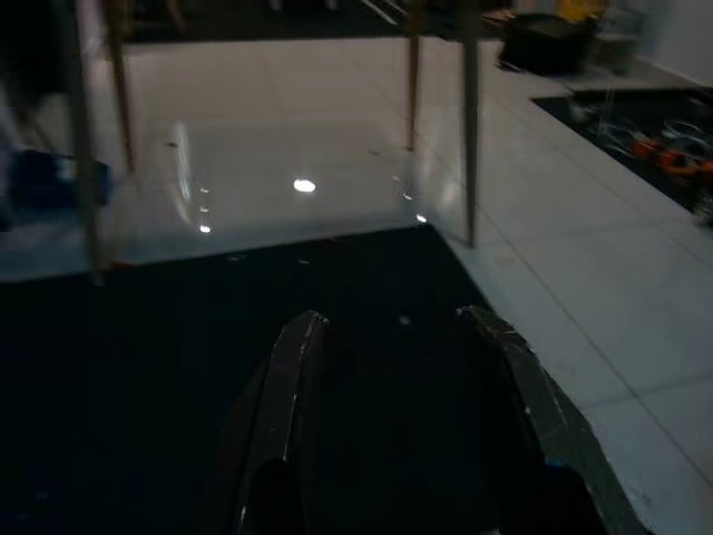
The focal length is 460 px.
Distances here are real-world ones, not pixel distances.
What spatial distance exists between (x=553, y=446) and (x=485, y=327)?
0.03 metres

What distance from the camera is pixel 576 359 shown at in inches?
42.96

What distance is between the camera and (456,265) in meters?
1.32

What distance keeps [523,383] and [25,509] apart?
41.38 inches

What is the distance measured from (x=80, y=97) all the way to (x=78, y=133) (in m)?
0.08

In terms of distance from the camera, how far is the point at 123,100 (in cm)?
145.0

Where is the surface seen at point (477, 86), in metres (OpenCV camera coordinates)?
(0.290, -0.444, 1.137)

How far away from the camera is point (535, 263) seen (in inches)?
53.34

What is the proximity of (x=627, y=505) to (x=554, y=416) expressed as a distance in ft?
0.05

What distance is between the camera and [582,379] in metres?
1.05

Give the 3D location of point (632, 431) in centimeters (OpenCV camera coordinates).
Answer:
(57.0, 35.1, 95.7)

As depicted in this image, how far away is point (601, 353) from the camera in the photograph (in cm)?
110.6

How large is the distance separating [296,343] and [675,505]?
1.06 m

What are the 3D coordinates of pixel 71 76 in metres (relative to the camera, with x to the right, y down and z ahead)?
(-0.596, -0.389, 0.941)

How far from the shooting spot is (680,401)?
3.335 feet

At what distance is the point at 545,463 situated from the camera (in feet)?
0.22

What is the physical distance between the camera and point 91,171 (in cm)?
106.8
